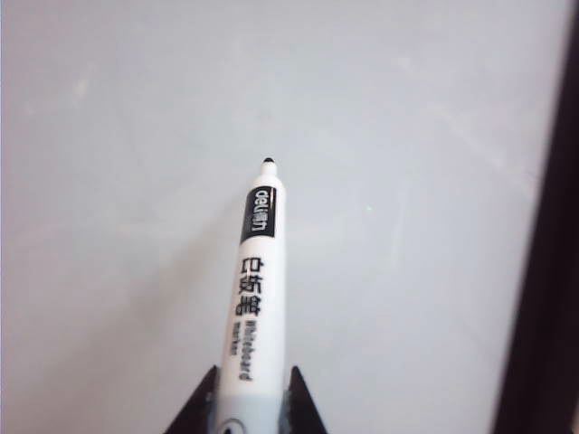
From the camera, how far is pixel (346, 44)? About 20.7 cm.
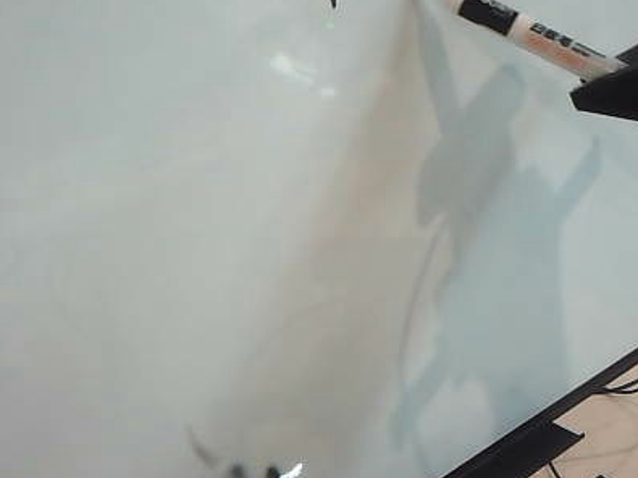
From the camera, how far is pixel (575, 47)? About 36.2 cm.
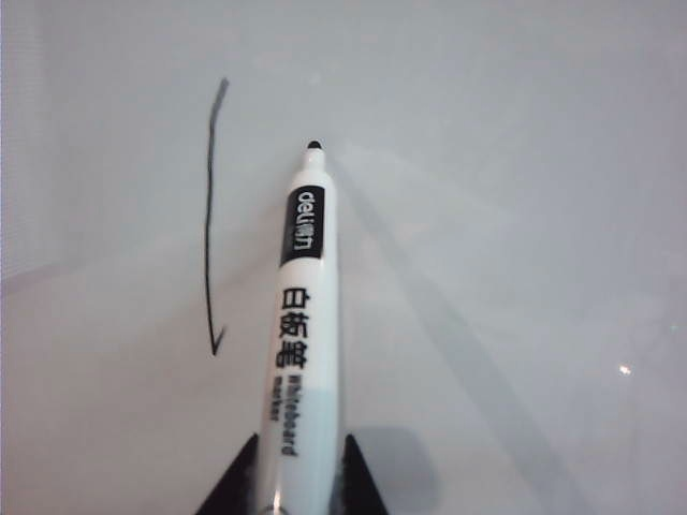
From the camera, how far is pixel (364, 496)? About 7.9 cm.
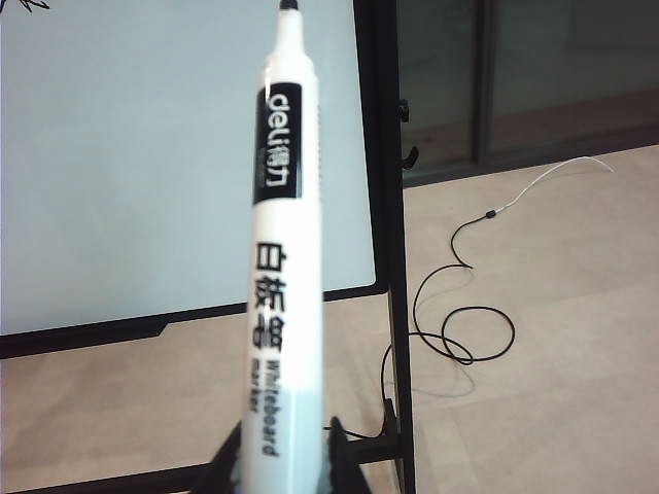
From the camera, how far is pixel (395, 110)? About 46.4 cm.
